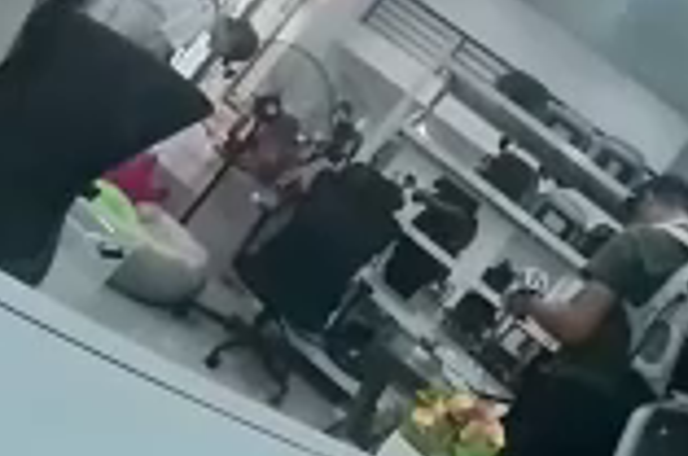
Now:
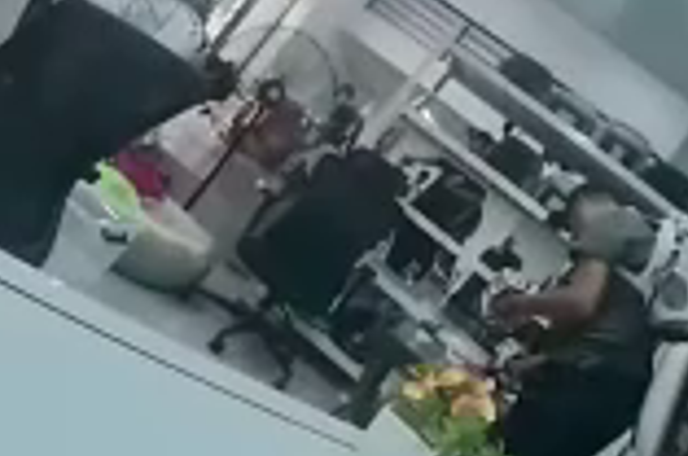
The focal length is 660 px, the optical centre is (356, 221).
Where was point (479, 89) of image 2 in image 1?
[476, 105]
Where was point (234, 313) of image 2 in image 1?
[229, 328]
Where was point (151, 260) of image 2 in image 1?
[147, 275]
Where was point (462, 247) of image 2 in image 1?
[456, 261]
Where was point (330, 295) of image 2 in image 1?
[327, 310]
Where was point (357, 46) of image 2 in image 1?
[353, 60]
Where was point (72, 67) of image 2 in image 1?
[70, 83]
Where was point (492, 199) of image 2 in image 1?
[488, 214]
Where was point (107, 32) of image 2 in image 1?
[105, 47]
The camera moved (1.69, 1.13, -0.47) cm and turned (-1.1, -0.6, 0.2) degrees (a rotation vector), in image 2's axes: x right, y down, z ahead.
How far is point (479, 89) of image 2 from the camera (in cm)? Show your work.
In image 1: (476, 105)
Lens distortion: small
Corrected for the turn = (476, 105) rotated by (1.1, 0.6, -0.2) degrees = (483, 91)
Shift in x = 483 − 479 = 4 px, too small to triangulate
Depth ≈ 362.8 cm
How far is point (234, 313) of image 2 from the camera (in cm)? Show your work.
In image 1: (229, 328)
Lens distortion: small
Corrected for the turn = (229, 328) rotated by (1.1, 0.6, -0.2) degrees = (237, 315)
Shift in x = 237 − 234 = 3 px, too small to triangulate
Depth ≈ 315.9 cm
